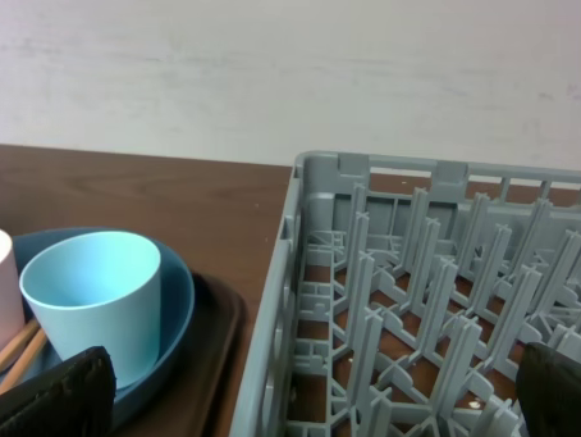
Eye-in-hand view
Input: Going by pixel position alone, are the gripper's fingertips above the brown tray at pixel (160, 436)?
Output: Yes.
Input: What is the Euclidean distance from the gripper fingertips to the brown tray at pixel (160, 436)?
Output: About 19.5 centimetres.
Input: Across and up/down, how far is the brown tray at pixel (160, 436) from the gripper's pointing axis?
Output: 8.7 centimetres to the left, then 14.3 centimetres down.
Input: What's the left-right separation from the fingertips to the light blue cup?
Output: 14.7 centimetres to the left.
